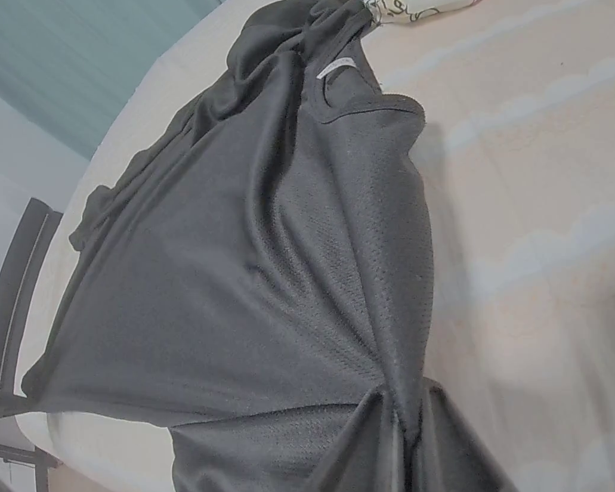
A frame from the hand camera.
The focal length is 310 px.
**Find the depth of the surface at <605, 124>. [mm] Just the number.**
88

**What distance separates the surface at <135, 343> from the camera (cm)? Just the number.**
21.9

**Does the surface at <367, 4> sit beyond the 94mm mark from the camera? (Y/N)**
Y.

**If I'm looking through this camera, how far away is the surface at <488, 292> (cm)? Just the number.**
10.1

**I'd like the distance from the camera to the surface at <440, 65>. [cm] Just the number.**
16.5

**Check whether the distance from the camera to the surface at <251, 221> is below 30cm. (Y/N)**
Y.

